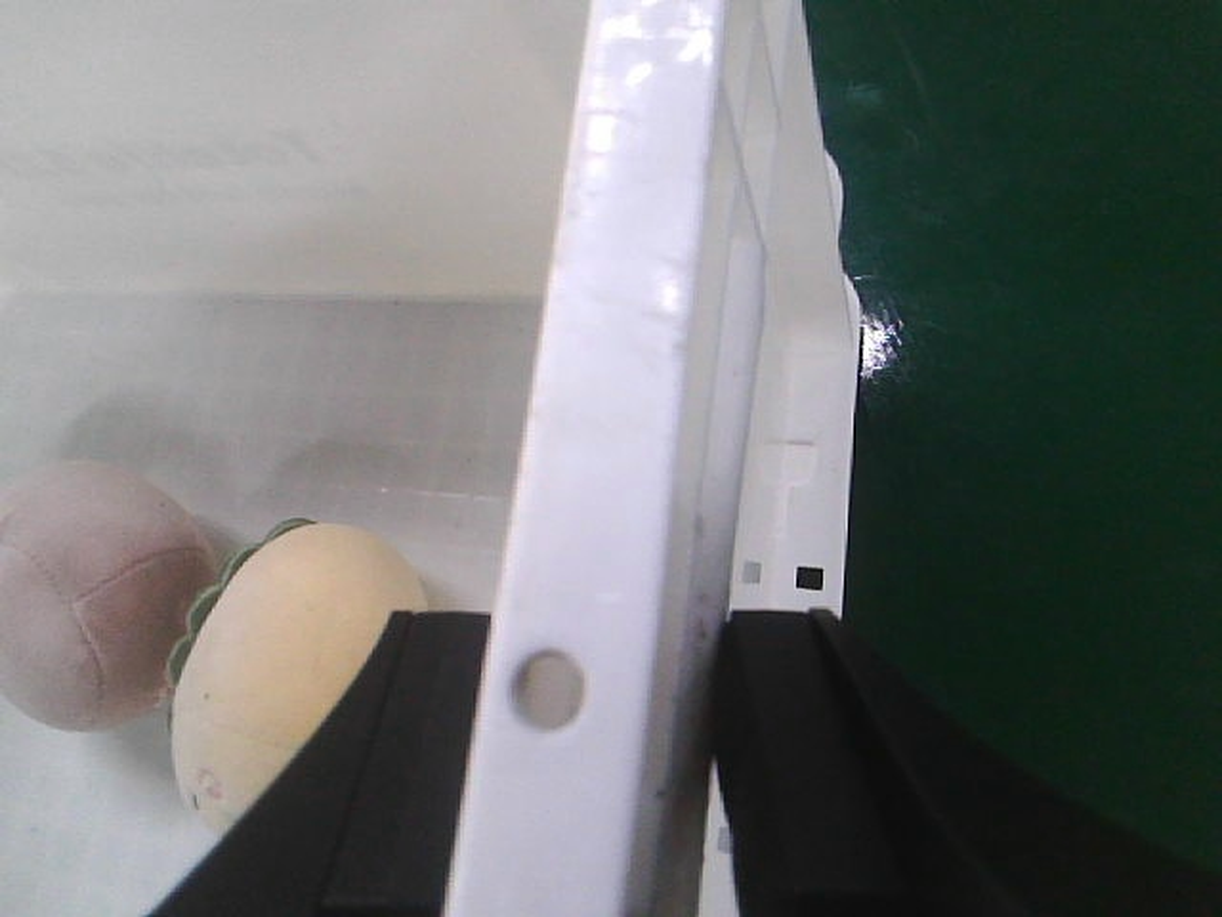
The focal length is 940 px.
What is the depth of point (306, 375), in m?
0.38
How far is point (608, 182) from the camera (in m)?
0.09
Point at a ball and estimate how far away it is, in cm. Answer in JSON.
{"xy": [107, 562], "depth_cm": 29.0}
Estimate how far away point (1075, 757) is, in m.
0.29
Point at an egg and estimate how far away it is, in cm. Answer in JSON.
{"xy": [291, 631], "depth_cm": 25.6}
